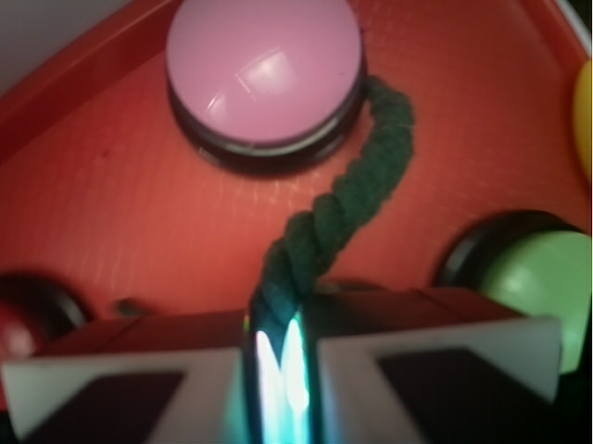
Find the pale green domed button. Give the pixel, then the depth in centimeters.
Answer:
[527,296], 11.2 centimeters

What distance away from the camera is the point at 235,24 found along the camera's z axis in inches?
4.04

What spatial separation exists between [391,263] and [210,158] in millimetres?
94

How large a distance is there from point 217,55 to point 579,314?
6.87 inches

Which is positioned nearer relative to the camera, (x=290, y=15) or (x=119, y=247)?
(x=290, y=15)

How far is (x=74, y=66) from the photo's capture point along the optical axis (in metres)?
0.125

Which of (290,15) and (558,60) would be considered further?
(558,60)

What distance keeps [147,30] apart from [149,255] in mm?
100

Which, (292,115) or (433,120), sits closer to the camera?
(292,115)

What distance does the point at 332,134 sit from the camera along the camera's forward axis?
0.119 m

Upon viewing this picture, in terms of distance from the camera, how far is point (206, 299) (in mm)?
139

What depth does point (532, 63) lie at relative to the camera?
0.141m

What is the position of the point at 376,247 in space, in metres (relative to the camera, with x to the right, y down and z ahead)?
(0.044, 0.010, 0.141)

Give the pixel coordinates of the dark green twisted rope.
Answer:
(333, 223)

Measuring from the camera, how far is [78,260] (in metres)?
0.139

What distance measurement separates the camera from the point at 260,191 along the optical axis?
139 millimetres

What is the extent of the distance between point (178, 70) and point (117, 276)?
94 millimetres

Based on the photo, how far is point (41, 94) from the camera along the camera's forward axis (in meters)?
0.126

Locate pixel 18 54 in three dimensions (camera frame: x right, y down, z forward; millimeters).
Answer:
(-109, -72, 113)
